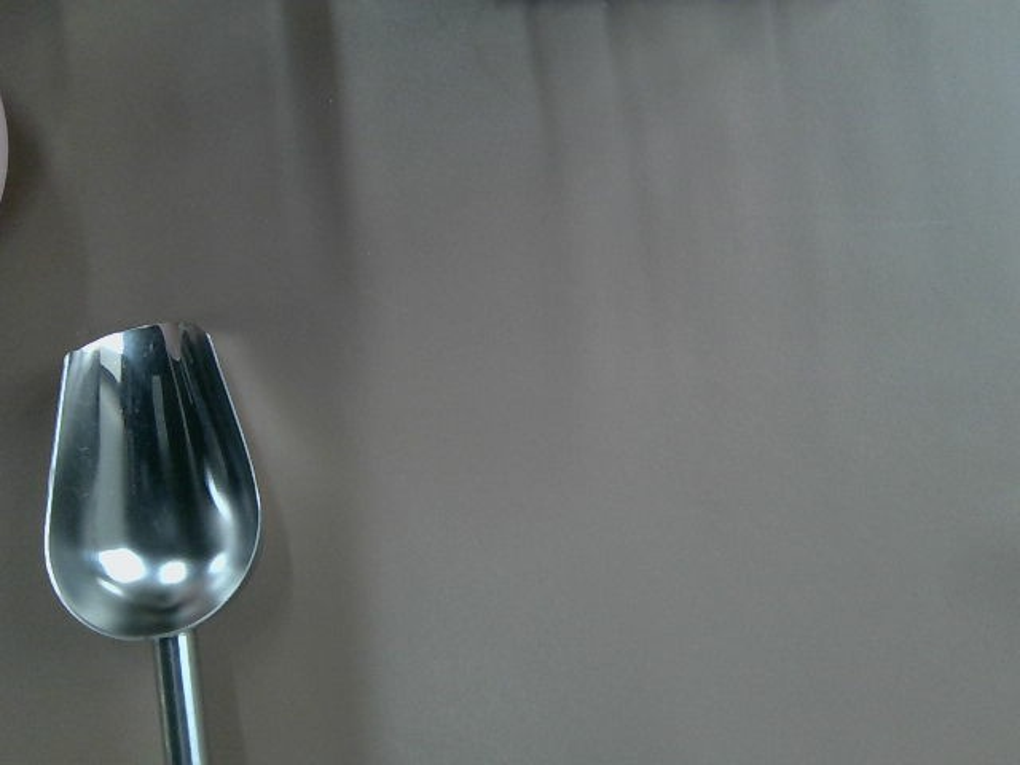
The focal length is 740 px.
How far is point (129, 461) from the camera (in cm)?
34.9
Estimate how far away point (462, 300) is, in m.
0.379
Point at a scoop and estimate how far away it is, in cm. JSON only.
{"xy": [153, 518], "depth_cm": 34.5}
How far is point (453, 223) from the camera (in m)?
0.379
